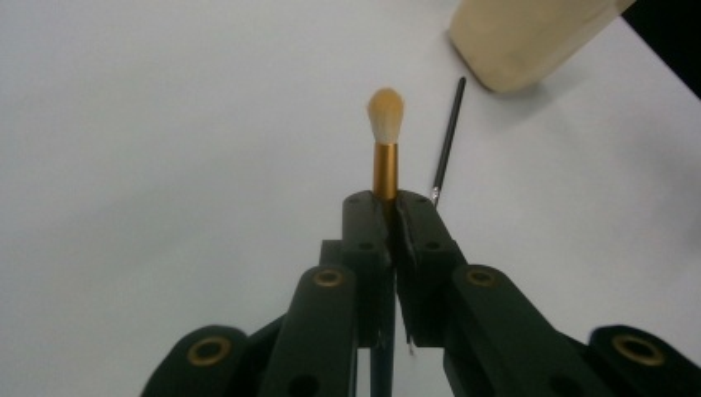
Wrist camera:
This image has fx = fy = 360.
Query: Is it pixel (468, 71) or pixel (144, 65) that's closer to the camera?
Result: Pixel (144, 65)
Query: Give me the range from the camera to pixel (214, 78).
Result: ~8.8 inches
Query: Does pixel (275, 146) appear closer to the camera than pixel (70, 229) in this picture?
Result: No
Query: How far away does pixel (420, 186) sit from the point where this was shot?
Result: ~9.5 inches
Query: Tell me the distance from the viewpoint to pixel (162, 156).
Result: ~7.7 inches
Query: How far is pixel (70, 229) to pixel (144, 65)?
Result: ~4.1 inches
